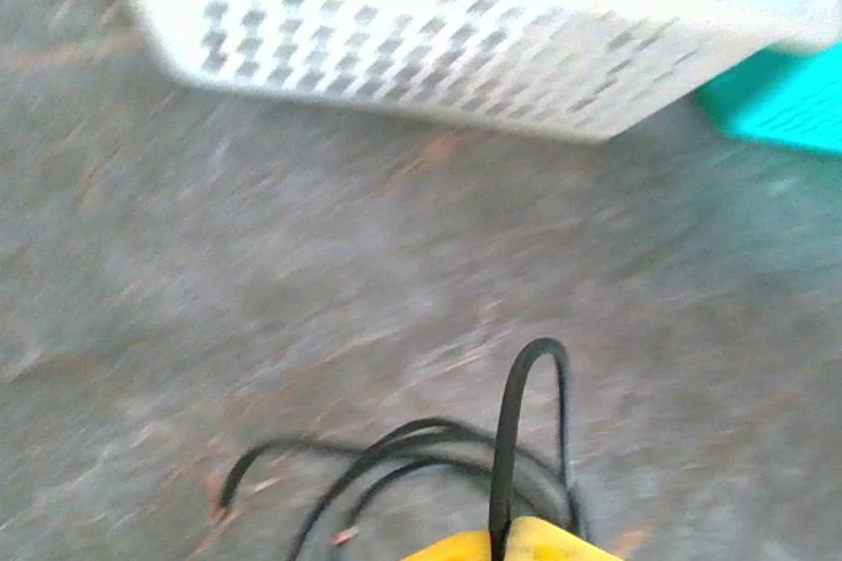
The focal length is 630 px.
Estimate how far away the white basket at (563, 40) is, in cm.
20.5
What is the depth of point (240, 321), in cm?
19.6
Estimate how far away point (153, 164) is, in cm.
20.6
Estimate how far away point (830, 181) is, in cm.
36.9
